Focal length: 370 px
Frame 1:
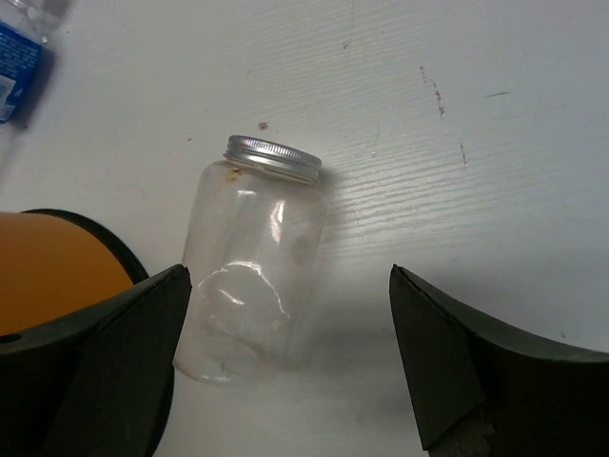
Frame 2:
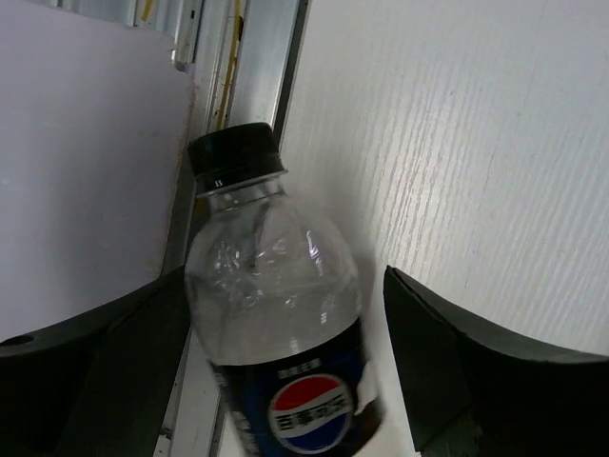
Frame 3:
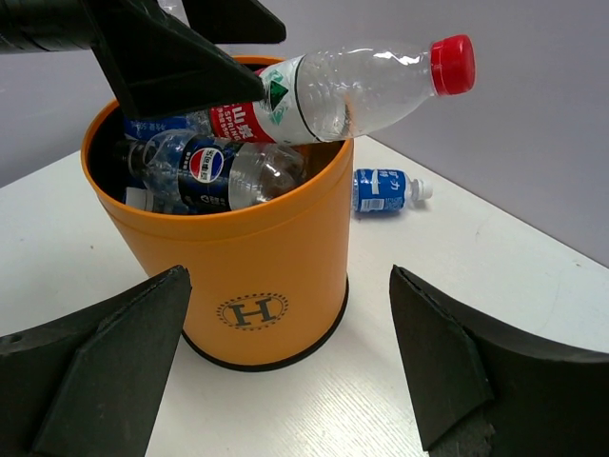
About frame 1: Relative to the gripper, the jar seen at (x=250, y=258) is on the left.
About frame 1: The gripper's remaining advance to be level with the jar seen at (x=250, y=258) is 2.3 in.
